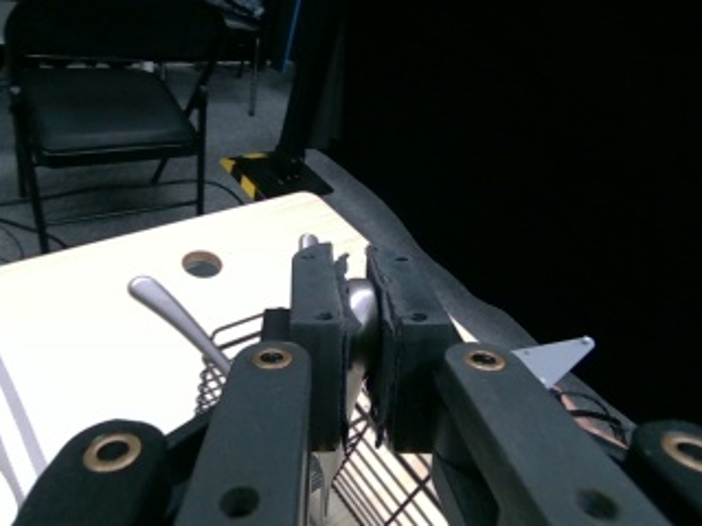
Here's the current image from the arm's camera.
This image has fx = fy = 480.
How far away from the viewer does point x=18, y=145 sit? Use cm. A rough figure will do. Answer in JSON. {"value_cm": 117}
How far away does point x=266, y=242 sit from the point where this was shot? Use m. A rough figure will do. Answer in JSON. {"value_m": 0.64}
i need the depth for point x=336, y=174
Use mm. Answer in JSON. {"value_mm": 1847}
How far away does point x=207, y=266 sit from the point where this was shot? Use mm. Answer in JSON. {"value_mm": 585}
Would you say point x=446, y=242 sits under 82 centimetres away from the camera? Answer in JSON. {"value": false}
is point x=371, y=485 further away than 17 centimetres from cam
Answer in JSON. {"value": true}
